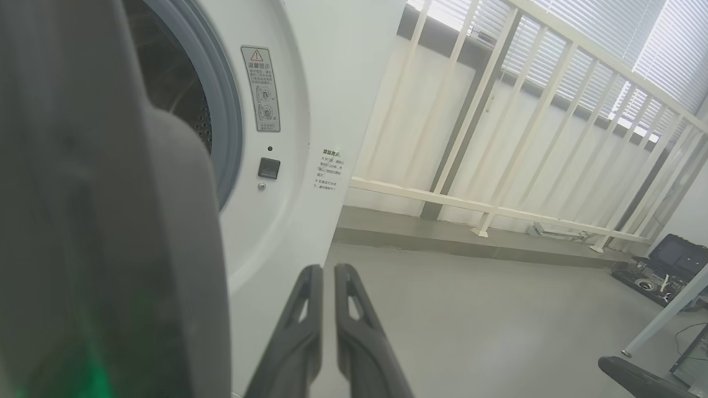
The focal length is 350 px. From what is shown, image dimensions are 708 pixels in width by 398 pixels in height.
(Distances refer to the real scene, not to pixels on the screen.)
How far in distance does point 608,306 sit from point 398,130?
1.182 meters

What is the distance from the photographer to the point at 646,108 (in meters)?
1.773

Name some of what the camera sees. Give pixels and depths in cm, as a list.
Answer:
- pale railing (526,103): 151.8 cm

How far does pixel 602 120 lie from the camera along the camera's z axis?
1708mm

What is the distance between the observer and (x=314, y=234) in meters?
0.427

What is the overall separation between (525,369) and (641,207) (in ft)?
5.507

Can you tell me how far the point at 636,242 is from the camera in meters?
2.190

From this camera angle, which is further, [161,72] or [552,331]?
[552,331]

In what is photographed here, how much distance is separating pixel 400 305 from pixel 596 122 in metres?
1.341

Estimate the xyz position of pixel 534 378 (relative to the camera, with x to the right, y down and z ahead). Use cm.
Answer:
(47.6, 47.5, 94.8)

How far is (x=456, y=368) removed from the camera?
35.00 inches

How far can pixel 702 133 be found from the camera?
2.000 m

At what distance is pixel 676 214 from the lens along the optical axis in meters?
2.113

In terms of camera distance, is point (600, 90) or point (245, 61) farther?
point (600, 90)

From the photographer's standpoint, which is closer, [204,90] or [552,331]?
[204,90]

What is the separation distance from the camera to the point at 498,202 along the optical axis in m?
1.657

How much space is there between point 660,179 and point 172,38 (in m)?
2.546

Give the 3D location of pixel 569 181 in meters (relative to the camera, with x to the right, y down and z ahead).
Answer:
(1.050, -0.083, 1.799)
